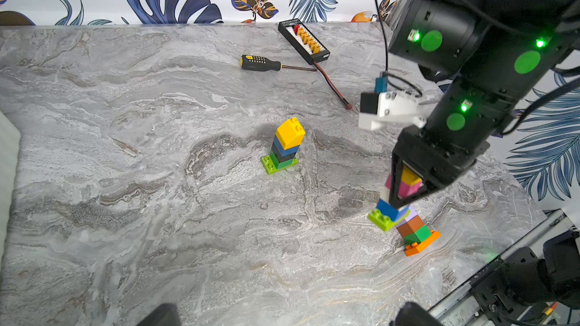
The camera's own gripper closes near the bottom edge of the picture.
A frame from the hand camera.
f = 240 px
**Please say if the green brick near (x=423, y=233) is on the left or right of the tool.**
Right.

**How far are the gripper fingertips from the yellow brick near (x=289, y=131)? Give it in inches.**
11.9 in.

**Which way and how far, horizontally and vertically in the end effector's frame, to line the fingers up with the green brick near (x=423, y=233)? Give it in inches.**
Right by 9.1 in and down by 6.7 in.

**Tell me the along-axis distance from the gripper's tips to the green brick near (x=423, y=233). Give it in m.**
0.267 m.

